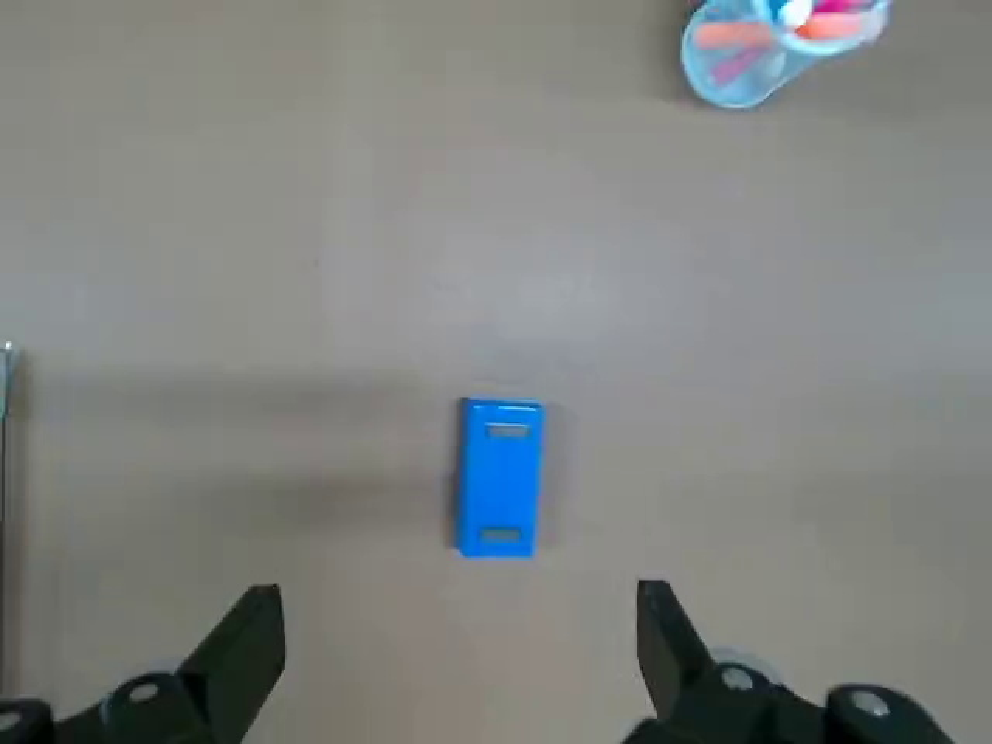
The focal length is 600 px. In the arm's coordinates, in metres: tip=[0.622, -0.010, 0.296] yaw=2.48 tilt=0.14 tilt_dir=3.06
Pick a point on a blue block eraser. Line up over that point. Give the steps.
Blue block eraser: at (501, 430)
Going straight down, the gripper lands at: (442, 435)
Offset right in the picture ≈ 0.039 m
Offset up in the picture ≈ 0.007 m
Picture right, in the arm's axes = (cos(yaw), sin(yaw)) = (cos(2.48), sin(2.48)) = (-0.789, 0.614)
Picture up, in the arm's axes = (-sin(yaw), cos(yaw)) = (-0.614, -0.789)
Move = offset right · picture right + offset up · picture up = 0.039 · (-0.789, 0.614) + 0.007 · (-0.614, -0.789) = (-0.035, 0.018) m
Target = tip + move = (0.622, -0.010) + (-0.035, 0.018) = (0.587, 0.008) m
Distance to move = √((-0.035)² + 0.018²) = 0.039 m
Lined up before the move (within 0.02 m)? 0.039 ≥ 0.02, so no
